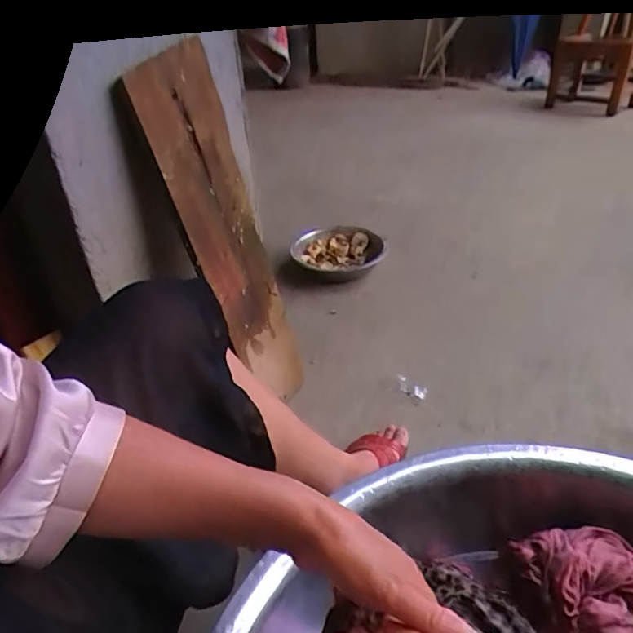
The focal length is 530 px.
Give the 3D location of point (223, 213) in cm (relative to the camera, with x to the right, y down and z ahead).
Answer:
(-15.3, -17.1, 87.7)

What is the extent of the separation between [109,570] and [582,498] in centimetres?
50.3

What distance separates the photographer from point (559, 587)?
549 mm

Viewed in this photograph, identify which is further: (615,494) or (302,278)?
(302,278)

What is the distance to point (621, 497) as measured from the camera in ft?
1.92

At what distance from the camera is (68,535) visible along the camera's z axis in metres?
0.34

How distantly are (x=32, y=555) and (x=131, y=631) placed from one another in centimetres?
14.0

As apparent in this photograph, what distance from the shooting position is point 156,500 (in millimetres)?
350

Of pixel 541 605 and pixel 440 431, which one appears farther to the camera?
pixel 440 431

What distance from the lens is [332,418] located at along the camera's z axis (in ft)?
3.43

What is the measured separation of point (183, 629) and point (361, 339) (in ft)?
2.05

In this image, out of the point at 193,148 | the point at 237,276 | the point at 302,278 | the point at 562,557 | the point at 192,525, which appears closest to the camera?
the point at 192,525

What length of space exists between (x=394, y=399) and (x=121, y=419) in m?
0.70

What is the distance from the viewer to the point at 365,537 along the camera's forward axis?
0.36 metres

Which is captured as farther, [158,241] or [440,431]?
[440,431]

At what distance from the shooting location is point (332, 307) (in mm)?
1246

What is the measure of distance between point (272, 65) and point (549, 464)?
0.81 meters

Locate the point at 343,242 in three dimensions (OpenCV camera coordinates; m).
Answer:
(0.078, -0.210, 1.512)

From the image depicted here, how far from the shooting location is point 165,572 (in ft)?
1.47

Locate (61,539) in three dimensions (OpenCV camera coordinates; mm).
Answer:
(-164, 144, 342)

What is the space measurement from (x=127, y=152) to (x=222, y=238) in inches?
7.49

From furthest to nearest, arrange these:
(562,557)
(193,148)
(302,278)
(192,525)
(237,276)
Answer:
(302,278)
(237,276)
(193,148)
(562,557)
(192,525)

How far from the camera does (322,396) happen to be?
3.568 ft
